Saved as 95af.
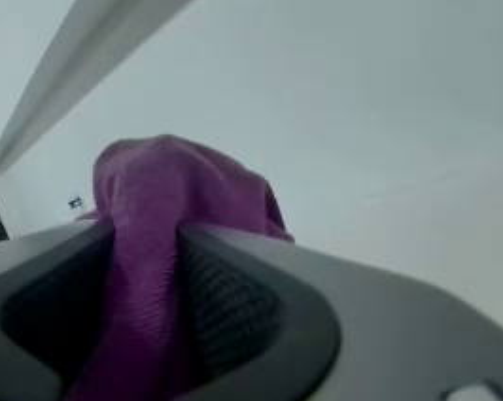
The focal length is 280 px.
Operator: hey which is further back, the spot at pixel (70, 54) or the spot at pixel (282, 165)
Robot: The spot at pixel (70, 54)
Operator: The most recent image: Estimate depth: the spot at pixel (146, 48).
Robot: Approximately 659mm
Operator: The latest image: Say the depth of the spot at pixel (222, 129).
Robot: Approximately 693mm
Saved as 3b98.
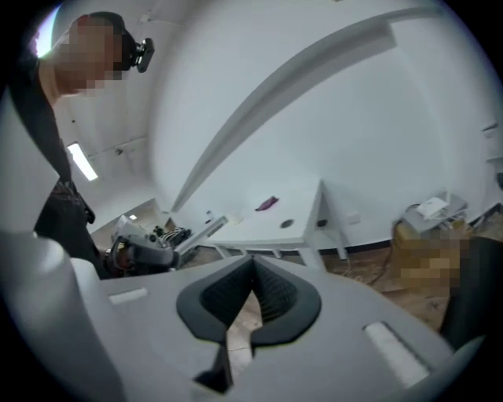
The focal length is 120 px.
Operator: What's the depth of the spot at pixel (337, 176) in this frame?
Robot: Approximately 676mm
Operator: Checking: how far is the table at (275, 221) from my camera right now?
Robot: Approximately 544mm
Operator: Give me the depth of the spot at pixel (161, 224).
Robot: Approximately 3743mm
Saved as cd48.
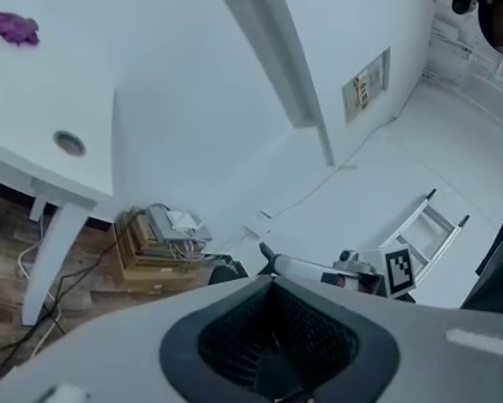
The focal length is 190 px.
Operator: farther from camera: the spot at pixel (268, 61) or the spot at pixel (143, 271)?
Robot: The spot at pixel (143, 271)
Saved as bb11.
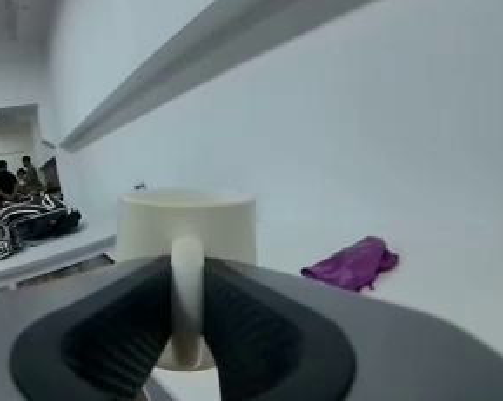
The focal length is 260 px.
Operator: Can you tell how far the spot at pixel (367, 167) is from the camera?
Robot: Approximately 653mm
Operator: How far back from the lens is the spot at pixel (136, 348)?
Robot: Approximately 88mm
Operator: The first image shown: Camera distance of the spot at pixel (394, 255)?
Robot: Approximately 631mm
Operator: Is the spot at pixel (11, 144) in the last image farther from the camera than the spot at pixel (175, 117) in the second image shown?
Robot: Yes
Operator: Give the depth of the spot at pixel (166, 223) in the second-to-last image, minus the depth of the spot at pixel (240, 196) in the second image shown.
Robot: -268mm
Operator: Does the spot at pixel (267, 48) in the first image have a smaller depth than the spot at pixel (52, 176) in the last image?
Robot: Yes
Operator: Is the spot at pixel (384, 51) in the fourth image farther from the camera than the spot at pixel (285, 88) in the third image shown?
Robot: No
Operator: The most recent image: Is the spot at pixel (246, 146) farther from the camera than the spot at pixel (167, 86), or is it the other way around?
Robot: The spot at pixel (167, 86)
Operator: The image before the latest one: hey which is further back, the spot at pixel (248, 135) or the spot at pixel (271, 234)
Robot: The spot at pixel (271, 234)
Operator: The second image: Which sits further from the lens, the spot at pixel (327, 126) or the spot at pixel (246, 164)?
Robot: The spot at pixel (246, 164)
